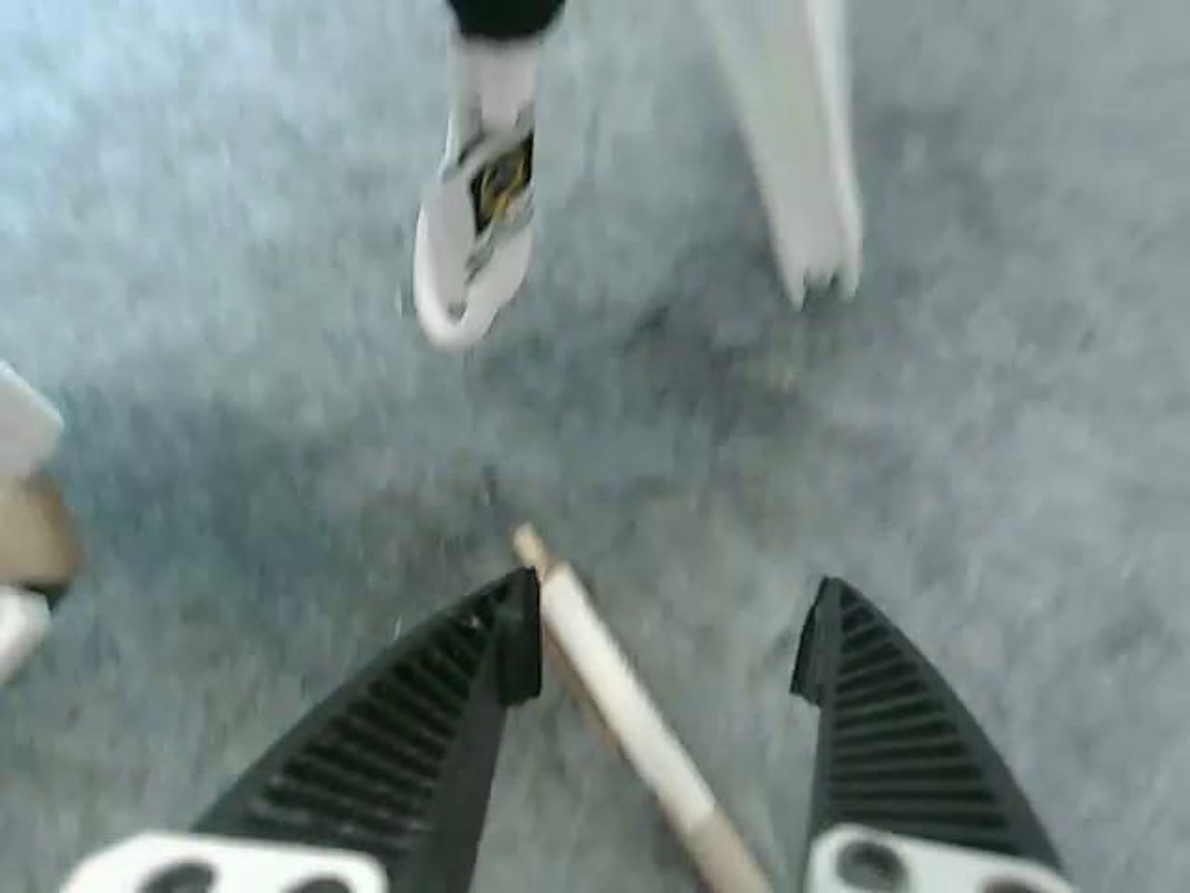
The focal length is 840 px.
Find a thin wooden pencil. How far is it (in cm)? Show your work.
Location: (623, 707)
Opposite edges: (606, 734), (653, 705)
Apparent span = √((653 - 606)² + (734 - 705)²) = 55 px
Real span ≈ 1.3 cm
Distance = focal length · real span / apparent span = 840 · 1.3 / 55 = 19.9 cm
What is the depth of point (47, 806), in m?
0.179
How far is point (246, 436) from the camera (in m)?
0.204
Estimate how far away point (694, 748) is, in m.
0.200
